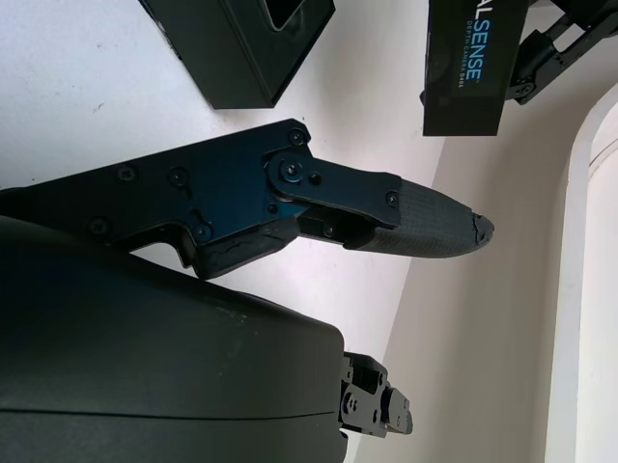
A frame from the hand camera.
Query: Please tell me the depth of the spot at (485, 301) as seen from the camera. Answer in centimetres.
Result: 69.5
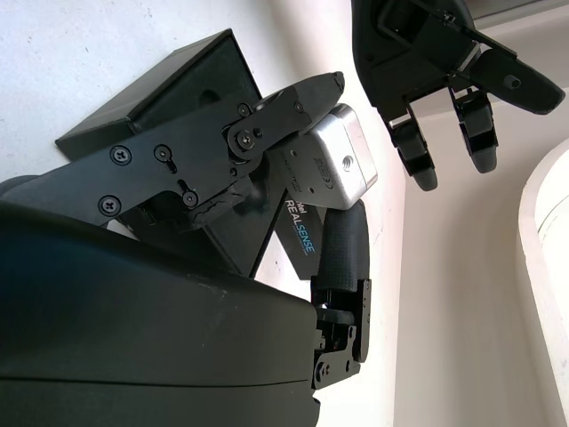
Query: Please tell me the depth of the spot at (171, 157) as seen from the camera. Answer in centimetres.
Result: 8.1
